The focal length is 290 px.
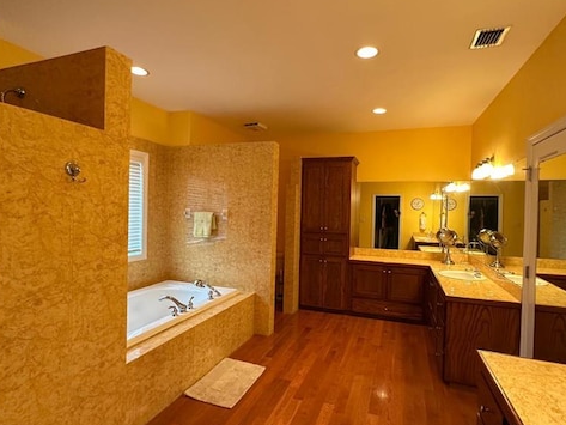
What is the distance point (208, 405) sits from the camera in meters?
2.19

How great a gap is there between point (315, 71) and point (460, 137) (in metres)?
2.58

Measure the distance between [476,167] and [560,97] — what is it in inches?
70.4

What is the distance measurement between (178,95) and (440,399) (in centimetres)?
388

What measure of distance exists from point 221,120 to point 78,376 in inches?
142

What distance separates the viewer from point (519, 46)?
2.08 meters

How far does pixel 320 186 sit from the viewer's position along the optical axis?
423cm

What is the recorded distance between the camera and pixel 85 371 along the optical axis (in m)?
1.46

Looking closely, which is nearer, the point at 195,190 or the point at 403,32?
the point at 403,32

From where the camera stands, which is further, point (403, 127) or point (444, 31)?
point (403, 127)

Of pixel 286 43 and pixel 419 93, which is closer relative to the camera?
pixel 286 43

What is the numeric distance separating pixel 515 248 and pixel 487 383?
1.78 metres

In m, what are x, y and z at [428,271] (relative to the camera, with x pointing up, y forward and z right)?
(-0.74, 3.63, 1.86)

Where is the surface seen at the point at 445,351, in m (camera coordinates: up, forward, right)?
(-1.18, 2.44, 1.39)

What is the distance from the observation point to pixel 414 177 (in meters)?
4.20

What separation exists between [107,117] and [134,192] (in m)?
2.18

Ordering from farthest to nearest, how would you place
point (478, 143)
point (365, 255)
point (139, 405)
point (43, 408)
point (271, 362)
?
point (365, 255) > point (478, 143) > point (271, 362) > point (139, 405) > point (43, 408)

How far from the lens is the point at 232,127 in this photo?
4.69 m

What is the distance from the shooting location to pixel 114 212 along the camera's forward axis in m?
1.58

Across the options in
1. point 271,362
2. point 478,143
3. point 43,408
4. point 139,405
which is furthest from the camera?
point 478,143

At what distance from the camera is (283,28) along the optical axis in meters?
2.01

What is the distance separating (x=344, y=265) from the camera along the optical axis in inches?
162

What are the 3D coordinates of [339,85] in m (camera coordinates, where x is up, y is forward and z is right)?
(1.27, 2.91, 0.57)
